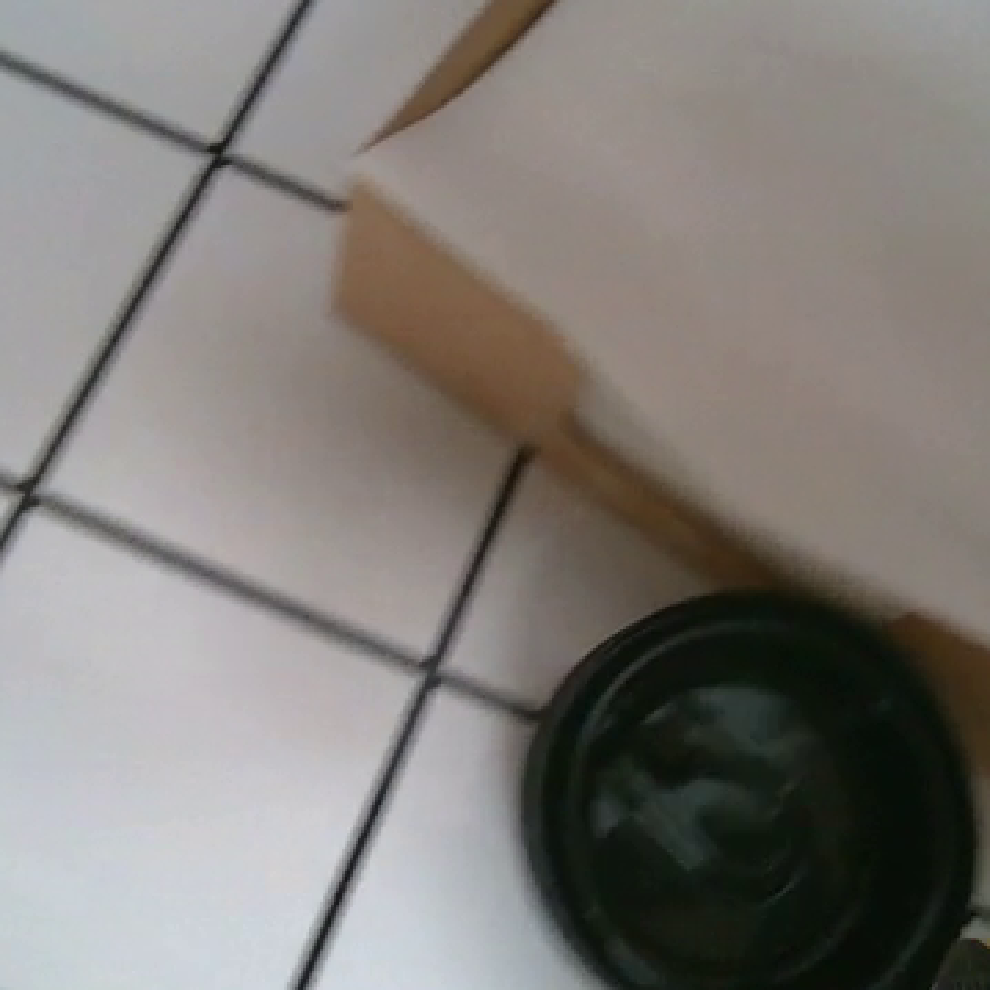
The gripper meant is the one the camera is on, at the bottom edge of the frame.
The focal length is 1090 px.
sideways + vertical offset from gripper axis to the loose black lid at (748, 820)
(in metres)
0.073 metres right, 0.072 metres down
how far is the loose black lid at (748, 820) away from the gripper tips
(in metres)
0.153 metres
